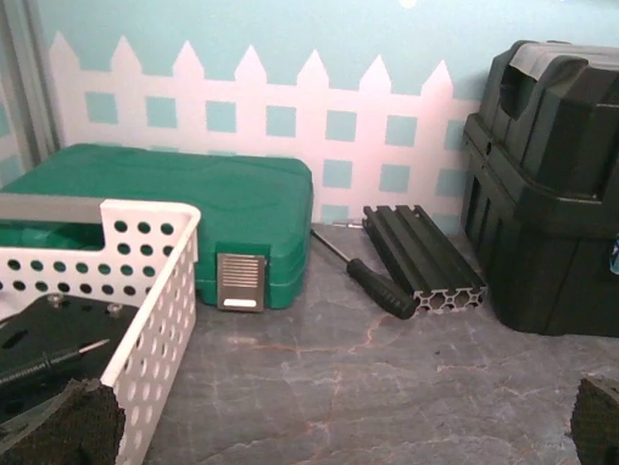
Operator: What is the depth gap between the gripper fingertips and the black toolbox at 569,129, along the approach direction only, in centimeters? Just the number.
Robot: 21.4
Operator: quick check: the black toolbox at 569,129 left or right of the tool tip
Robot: right
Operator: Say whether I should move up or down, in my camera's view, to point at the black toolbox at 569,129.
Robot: up
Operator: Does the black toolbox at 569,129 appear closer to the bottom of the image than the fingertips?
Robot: no
